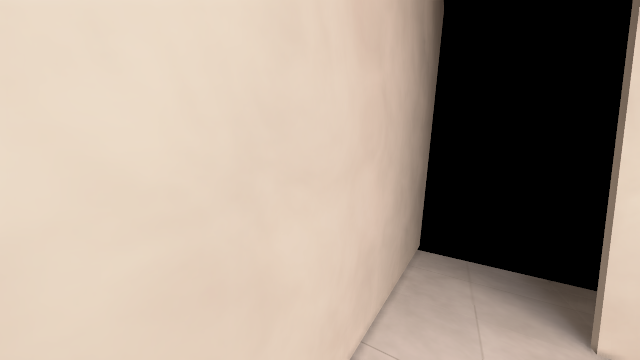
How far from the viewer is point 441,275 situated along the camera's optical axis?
1910mm

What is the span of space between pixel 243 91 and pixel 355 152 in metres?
0.489

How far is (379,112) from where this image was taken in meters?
0.971

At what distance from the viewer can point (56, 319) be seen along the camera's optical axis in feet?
0.692

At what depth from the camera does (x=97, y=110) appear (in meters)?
0.222

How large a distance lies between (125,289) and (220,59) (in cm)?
31.4

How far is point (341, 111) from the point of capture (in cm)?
66.7

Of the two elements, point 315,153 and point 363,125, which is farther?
point 363,125

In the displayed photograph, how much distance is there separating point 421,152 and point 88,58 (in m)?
2.299

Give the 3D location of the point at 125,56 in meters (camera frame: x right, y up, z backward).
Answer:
(-0.202, 0.128, -0.236)

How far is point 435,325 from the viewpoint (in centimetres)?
121.9

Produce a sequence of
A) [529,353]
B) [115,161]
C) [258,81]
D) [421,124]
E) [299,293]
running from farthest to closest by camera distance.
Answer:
1. [421,124]
2. [529,353]
3. [299,293]
4. [258,81]
5. [115,161]

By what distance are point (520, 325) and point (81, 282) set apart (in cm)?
188.8

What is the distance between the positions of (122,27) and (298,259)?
1.610ft

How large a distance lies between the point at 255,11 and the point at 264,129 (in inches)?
7.42

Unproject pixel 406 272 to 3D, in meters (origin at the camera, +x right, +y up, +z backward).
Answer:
(0.726, -0.776, -1.904)

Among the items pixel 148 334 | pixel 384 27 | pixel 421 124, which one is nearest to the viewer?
pixel 148 334

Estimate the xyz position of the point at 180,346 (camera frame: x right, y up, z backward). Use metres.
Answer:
(-0.194, -0.231, -0.315)

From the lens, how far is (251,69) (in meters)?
0.375

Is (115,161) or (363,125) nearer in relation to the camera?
(115,161)

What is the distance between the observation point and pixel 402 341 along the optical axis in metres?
1.072

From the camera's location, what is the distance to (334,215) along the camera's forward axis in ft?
2.264

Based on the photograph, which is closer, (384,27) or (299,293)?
(299,293)
